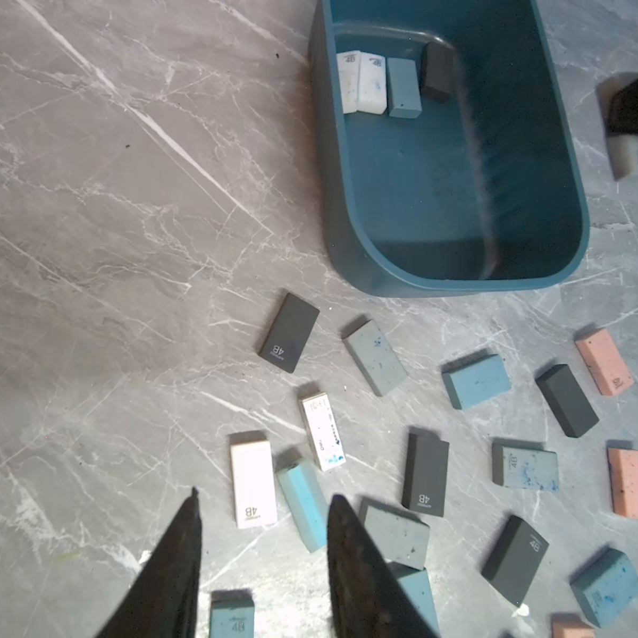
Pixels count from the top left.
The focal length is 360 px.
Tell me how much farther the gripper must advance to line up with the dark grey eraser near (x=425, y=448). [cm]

11.1 cm

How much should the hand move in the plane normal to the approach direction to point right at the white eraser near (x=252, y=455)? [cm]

left: 0.9 cm, down: 8.2 cm

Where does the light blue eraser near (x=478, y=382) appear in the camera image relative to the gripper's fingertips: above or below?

above

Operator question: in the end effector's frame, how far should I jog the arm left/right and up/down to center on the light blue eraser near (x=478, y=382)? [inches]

right: 5.9 in, down: 2.6 in

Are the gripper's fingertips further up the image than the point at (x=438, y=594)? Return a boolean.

true

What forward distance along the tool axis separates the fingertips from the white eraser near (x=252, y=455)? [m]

0.095 m

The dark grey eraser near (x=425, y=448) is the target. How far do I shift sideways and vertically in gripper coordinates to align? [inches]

right: 4.1 in, down: 3.7 in

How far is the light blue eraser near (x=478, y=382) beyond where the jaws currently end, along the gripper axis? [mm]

143 mm

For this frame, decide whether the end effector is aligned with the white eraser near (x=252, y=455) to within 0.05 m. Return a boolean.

false

